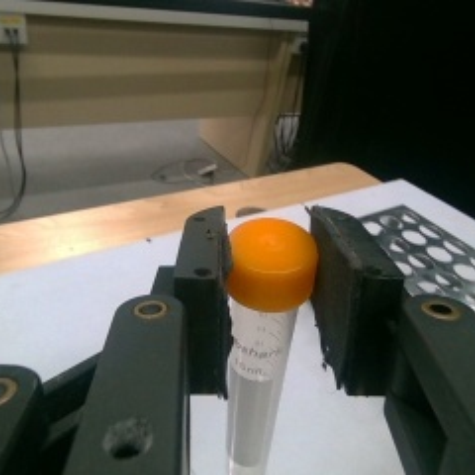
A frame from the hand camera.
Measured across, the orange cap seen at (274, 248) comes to 1.7 cm.
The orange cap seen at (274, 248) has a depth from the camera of 9.0 cm.
